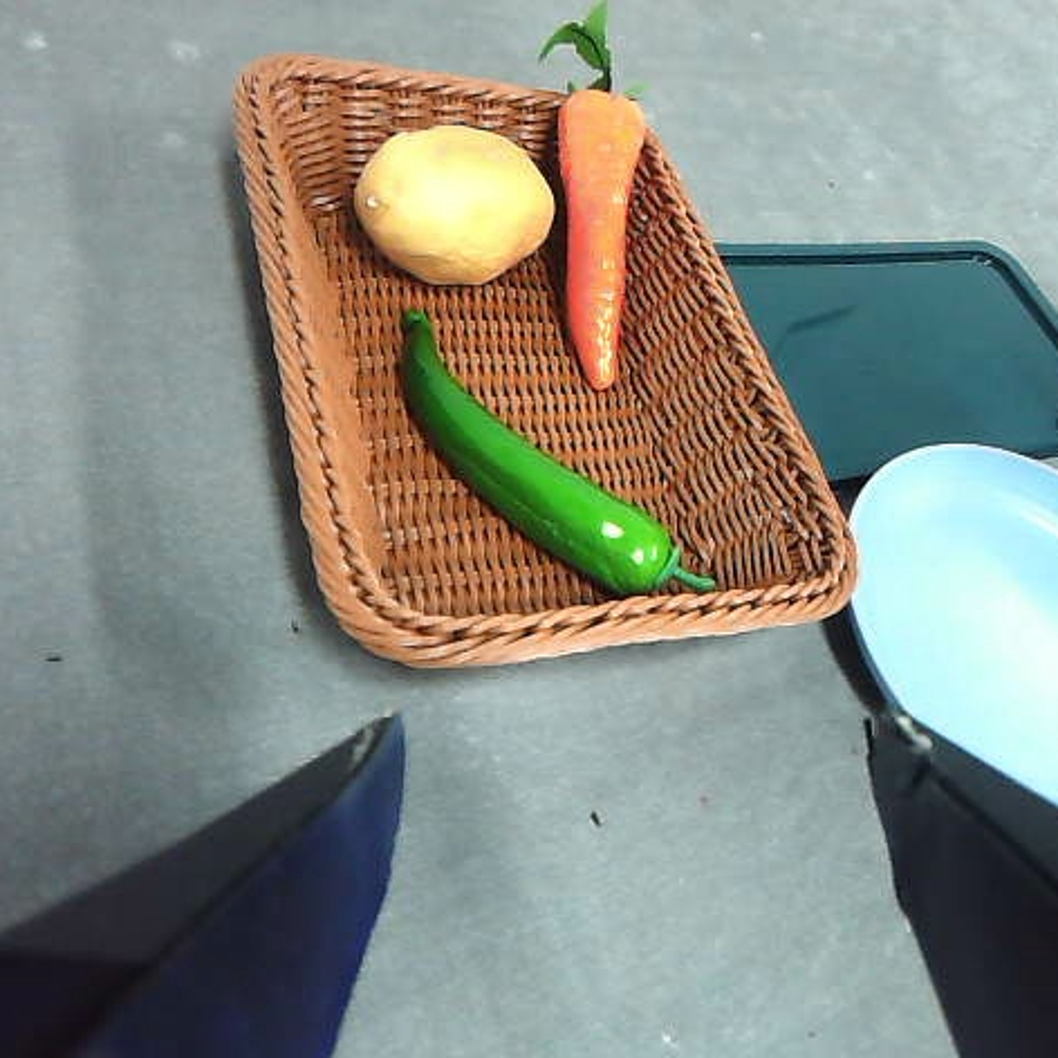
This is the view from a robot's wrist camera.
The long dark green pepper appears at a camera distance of 14.6 in.
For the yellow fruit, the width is 3.3 in.
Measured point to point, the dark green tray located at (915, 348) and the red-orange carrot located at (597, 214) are 8.2 in apart.
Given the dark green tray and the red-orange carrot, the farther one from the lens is the dark green tray.
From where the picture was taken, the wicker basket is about 12.9 in away.
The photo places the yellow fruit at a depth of 16.0 in.
